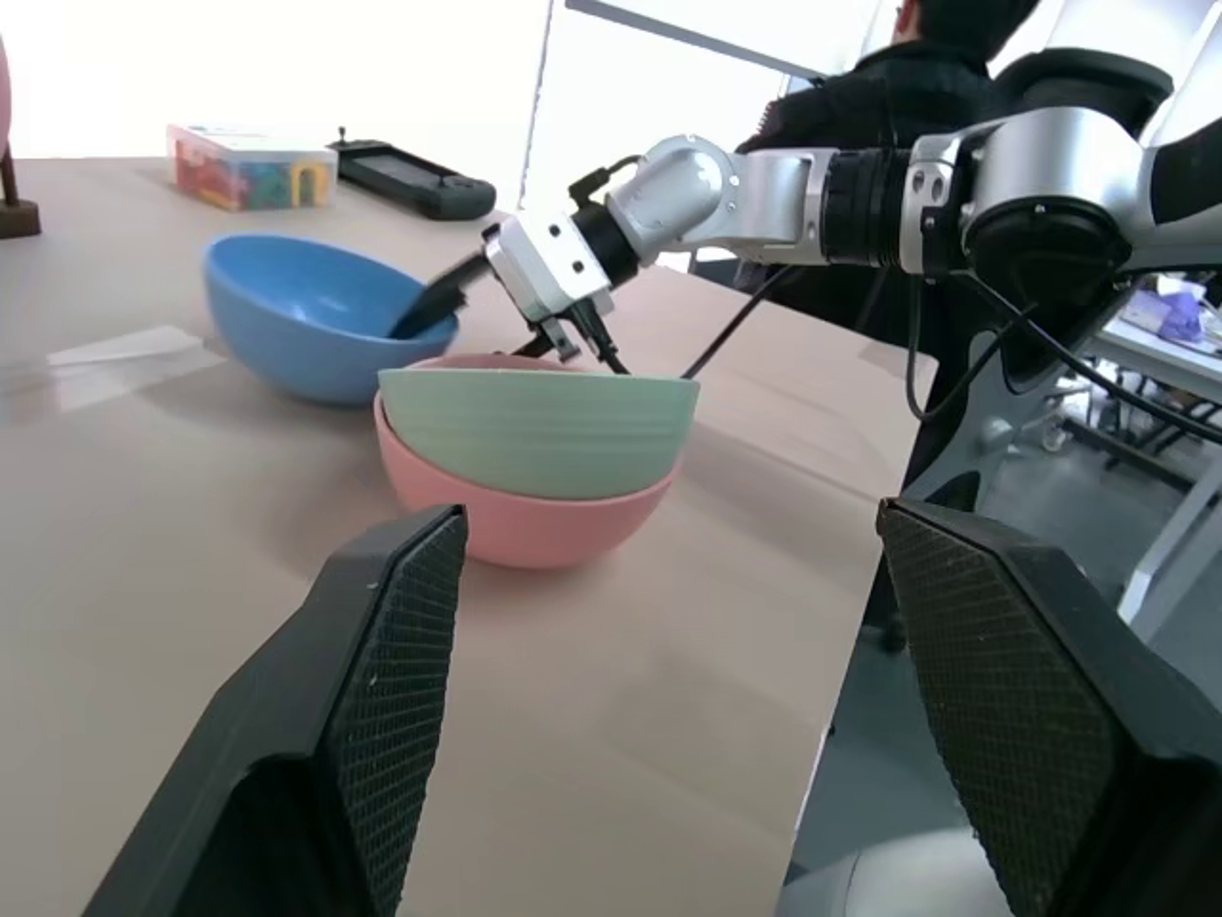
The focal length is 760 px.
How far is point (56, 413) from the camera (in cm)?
36.3
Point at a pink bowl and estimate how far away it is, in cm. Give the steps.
Position in the image: (531, 533)
Edge pixels: (386, 466), (638, 528)
Apparent size = √((638 − 386)² + (528 − 466)²) = 260 px
True size ≈ 10.6 cm
Depth = focal length × true size ÷ apparent size = 760 × 10.6 ÷ 260 = 31.0 cm
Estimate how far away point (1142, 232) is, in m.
0.322
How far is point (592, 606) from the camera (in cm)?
31.8
